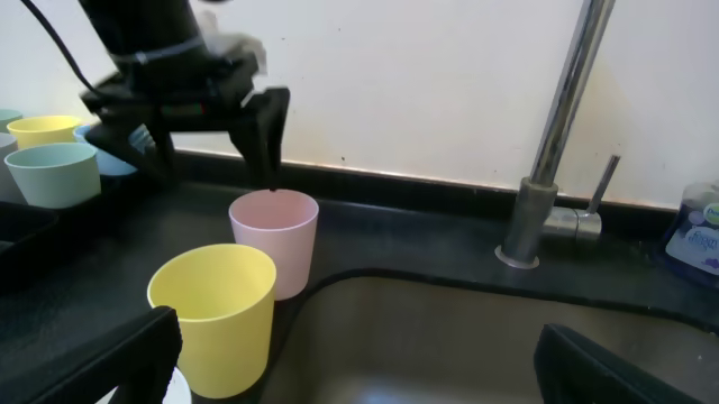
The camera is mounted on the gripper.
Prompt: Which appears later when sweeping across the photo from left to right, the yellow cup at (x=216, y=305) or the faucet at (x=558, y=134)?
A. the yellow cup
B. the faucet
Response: B.

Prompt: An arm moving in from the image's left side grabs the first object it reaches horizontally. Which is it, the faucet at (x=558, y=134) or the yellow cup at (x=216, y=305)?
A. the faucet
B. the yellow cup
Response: B.

